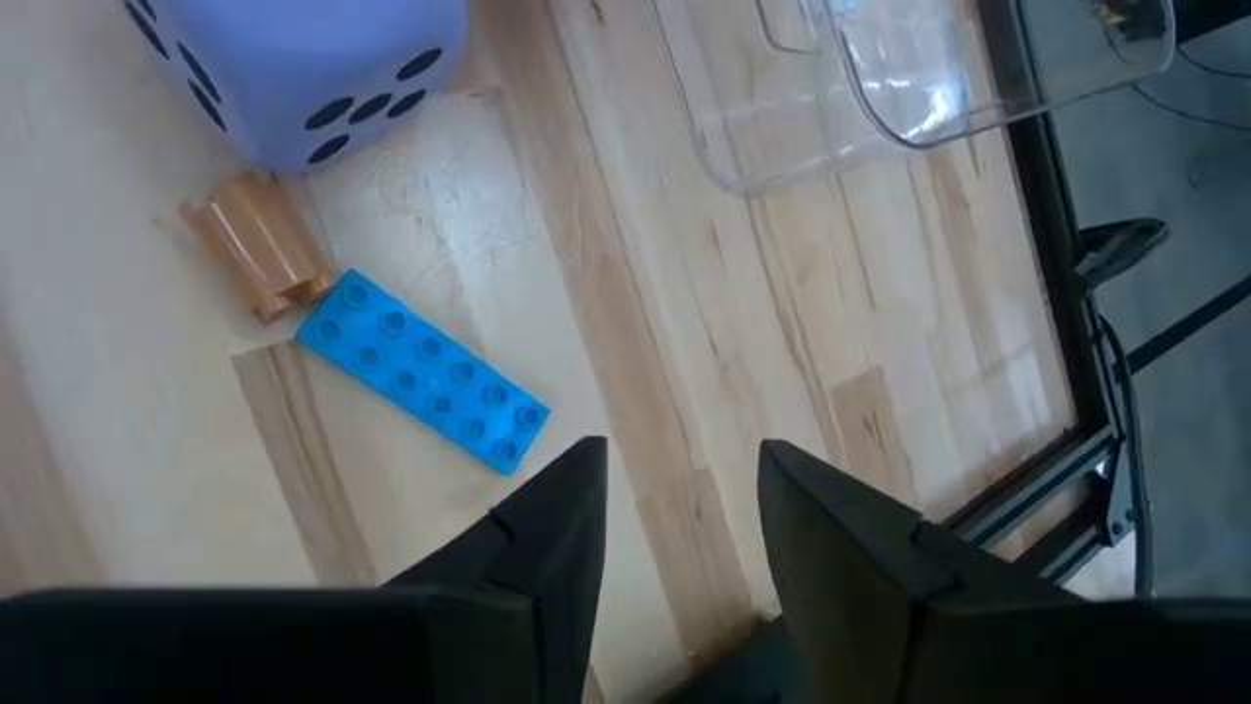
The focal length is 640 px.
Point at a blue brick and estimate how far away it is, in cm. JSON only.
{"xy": [362, 329], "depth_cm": 23.3}
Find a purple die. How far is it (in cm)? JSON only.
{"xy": [305, 71], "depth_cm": 16.9}
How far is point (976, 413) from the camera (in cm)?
41.2
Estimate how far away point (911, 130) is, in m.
0.398
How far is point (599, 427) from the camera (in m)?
0.288
